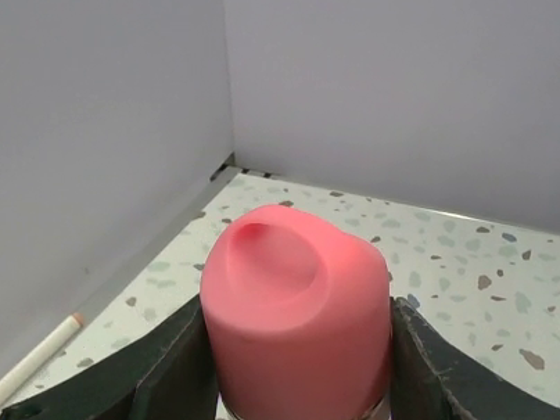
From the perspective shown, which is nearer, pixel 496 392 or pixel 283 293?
pixel 496 392

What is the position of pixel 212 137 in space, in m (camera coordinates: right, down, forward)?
(-0.077, -0.084, 0.646)

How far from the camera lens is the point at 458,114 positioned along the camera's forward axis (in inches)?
22.05

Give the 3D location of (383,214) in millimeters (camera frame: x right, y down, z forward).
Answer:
(108, 4, 559)

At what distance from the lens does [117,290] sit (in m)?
0.481

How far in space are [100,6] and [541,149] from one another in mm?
435

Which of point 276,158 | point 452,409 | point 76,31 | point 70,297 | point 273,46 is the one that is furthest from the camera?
point 276,158

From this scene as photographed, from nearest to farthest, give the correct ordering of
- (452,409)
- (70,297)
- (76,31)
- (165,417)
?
1. (452,409)
2. (165,417)
3. (76,31)
4. (70,297)

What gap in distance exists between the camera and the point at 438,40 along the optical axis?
0.533 m

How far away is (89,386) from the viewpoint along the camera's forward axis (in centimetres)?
8.8

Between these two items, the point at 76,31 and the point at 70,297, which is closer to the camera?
the point at 76,31

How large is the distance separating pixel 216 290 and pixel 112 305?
367 millimetres

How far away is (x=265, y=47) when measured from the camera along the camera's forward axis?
61.5 cm

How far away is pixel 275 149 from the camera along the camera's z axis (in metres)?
0.678

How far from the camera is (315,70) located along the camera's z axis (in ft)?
1.981

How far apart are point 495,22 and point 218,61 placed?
0.988ft

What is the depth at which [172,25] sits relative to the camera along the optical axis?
530 mm

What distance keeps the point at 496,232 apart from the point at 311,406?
0.469 m

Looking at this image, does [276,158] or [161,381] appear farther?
[276,158]

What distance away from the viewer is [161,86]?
53.3 cm

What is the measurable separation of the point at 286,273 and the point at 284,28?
52.8 cm

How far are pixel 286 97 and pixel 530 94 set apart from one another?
26.9 cm

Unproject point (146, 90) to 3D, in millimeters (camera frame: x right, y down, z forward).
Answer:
(-122, -109, 513)
